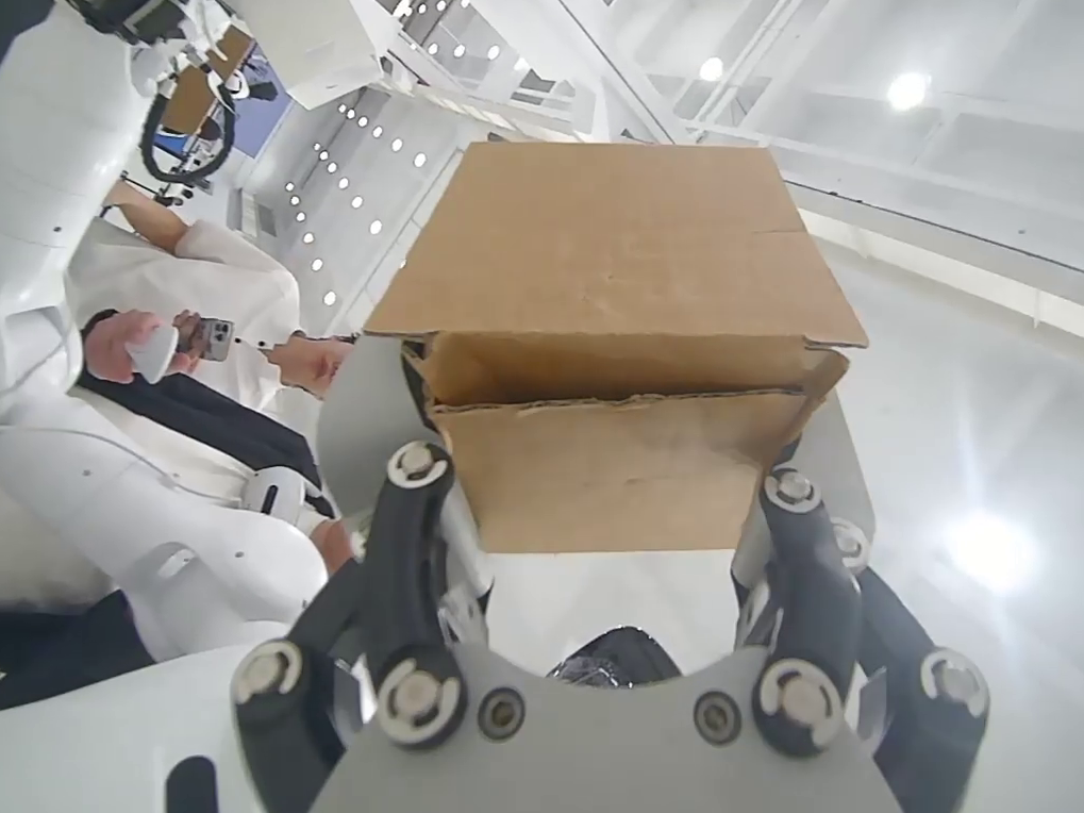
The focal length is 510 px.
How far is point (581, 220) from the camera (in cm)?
10.8
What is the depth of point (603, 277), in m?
0.093
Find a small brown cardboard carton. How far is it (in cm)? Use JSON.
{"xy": [629, 324], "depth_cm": 8.4}
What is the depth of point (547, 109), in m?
7.156
